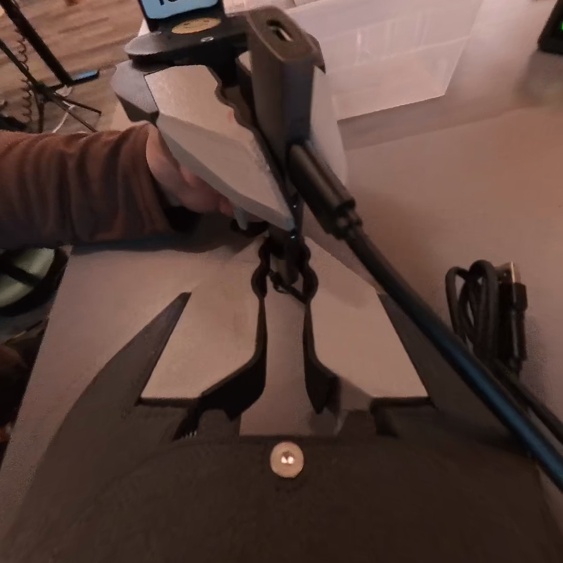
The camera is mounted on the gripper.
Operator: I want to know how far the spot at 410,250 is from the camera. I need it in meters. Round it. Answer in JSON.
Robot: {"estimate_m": 0.20}
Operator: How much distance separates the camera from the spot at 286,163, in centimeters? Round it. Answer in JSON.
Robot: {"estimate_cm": 7}
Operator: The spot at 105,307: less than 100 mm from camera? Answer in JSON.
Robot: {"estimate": false}
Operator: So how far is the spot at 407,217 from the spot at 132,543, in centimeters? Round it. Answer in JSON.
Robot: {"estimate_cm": 23}
